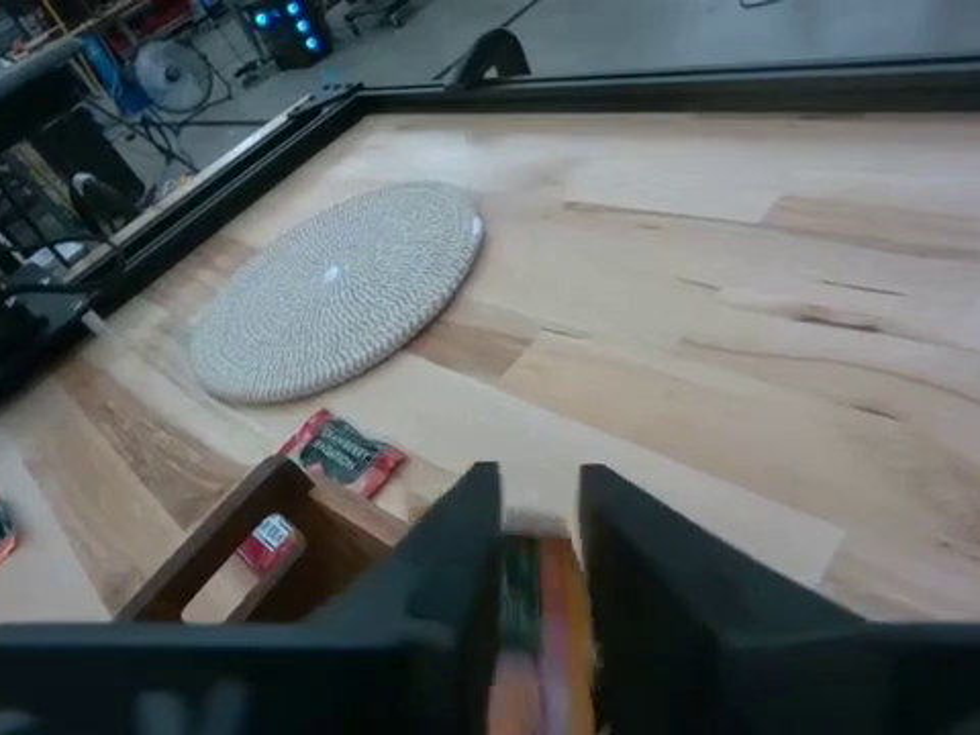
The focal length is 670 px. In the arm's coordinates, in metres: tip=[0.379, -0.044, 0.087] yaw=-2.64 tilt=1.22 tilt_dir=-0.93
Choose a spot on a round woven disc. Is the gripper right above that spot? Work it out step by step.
Round woven disc: at (339, 292)
Spot straight below the gripper: (660, 720)
Error right in the picture ≈ -0.136 m
Error up in the picture ≈ 0.250 m
Picture right, in the arm's axes = (cos(yaw), sin(yaw)) = (cos(-2.64), sin(-2.64)) = (-0.877, -0.481)
Picture up, in the arm's axes = (-sin(yaw), cos(yaw)) = (0.481, -0.877)
Move = error right · picture right + error up · picture up = -0.136 · (-0.877, -0.481) + 0.250 · (0.481, -0.877) = (0.240, -0.154) m
Goal = tip + move = (0.379, -0.044) + (0.240, -0.154) = (0.619, -0.198) m
Length of the move = √(0.240² + (-0.154)²) = 0.285 m
Lined up (within 0.02 m)? 0.285 ≥ 0.02, so no
